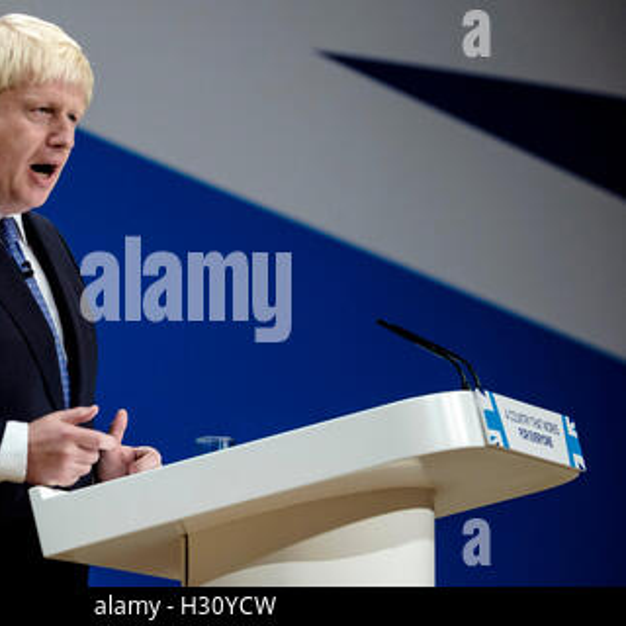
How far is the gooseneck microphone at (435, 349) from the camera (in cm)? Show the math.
Edges: (384, 319), (478, 391)
Actual size parallel to the image plane ~ 13.9 cm
Size in the image = sqrt((478 - 384)**2 + (391 - 319)**2) = 118 px
Focal length ~ 5140 px
Depth = focal length * actual size / size in the image = 5140 * 13.9 / 118 = 605.5 cm
